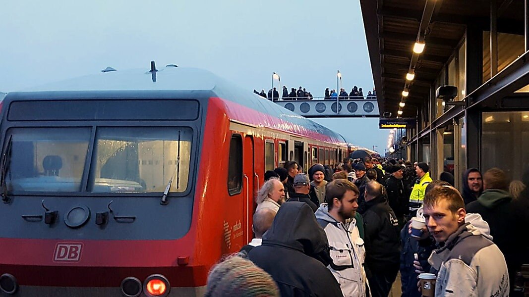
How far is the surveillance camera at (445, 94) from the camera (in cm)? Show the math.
Edges: (435, 93), (457, 93)
Real size ≈ 36.1 cm
Apparent size = 457 − 435 = 22 px
Focal length ≈ 580 px
Depth = focal length × real size / apparent size = 580 × 36.1 / 22 = 951.7 cm
